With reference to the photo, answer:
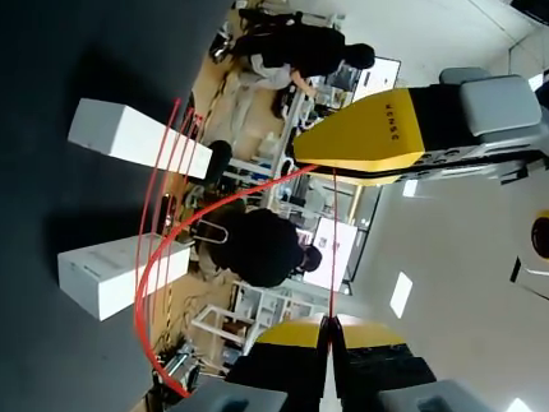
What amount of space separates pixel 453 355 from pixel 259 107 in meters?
3.568

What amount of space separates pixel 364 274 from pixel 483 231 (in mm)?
4076

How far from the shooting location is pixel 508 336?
1.159m

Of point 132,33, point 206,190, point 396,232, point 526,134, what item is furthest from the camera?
point 396,232

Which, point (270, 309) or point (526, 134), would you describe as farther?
point (270, 309)

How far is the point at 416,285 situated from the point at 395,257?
4.079 ft

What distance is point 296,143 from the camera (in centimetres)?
10.5

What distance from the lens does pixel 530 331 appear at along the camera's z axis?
967 millimetres

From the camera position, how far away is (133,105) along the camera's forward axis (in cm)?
40.2

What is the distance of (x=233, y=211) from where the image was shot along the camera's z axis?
182.2 cm

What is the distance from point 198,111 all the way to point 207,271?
119.0 centimetres

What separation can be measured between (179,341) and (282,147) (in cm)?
240.1

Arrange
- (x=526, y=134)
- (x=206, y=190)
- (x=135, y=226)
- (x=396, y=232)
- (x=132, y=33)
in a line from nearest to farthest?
1. (x=526, y=134)
2. (x=132, y=33)
3. (x=135, y=226)
4. (x=206, y=190)
5. (x=396, y=232)

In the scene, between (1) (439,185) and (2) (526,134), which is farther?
(1) (439,185)

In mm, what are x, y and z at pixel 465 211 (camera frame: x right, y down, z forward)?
(2014, 66, 2346)

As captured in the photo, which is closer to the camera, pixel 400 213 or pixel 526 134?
pixel 526 134

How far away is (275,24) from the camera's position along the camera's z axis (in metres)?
1.518

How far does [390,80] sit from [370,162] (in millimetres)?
2549

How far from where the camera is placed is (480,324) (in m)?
1.532

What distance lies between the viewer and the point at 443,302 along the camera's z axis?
2260 millimetres

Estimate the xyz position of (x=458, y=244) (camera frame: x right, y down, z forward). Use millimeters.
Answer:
(1897, 421, 2308)

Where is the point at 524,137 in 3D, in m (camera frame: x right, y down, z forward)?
(0.088, -0.025, 0.063)

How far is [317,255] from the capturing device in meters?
1.845
